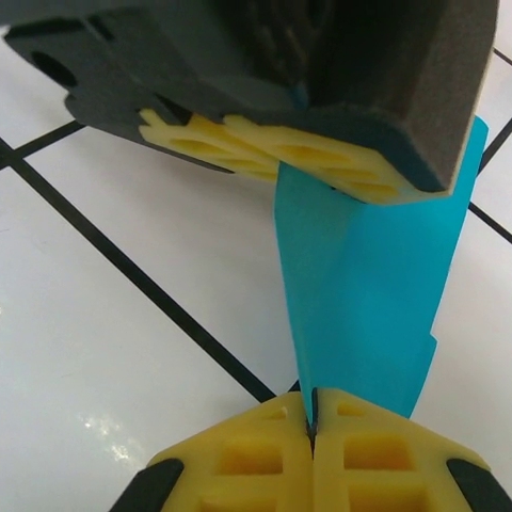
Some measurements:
(1) How far must I push the gripper forward so the fingertips line up with the paper located at (373, 288)? Use inches.
Solution: 1.3 inches
(2) In the tool frame, what is the left/right and up/down move toward the paper located at (373, 288)? Use inches.
Solution: Right: 0.7 inches; up: 0.5 inches
